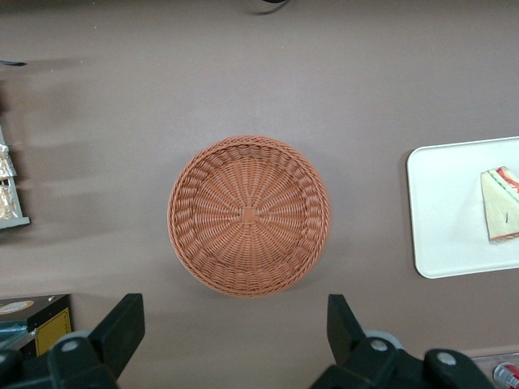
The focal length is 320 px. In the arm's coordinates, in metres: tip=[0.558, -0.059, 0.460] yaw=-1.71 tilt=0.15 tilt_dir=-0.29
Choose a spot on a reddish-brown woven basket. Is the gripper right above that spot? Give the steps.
Reddish-brown woven basket: pixel (249, 208)
Going straight down, the gripper lands at: (249, 220)
Offset right in the image ≈ 0.000 m
Offset up in the image ≈ 0.023 m
Image right, in the arm's axes = (cos(yaw), sin(yaw)) = (cos(-1.71), sin(-1.71)) = (-0.139, -0.990)
Image up, in the arm's axes = (-sin(yaw), cos(yaw)) = (0.990, -0.139)
Move = offset right × image right + offset up × image up = 0.000 × (-0.139, -0.990) + 0.023 × (0.990, -0.139) = (0.023, -0.003) m
Goal = tip + move = (0.558, -0.059) + (0.023, -0.003) = (0.581, -0.062) m
Length of the move = √(0.023² + (-0.003)²) = 0.023 m
Lined up (within 0.02 m)? 0.023 ≥ 0.02, so no
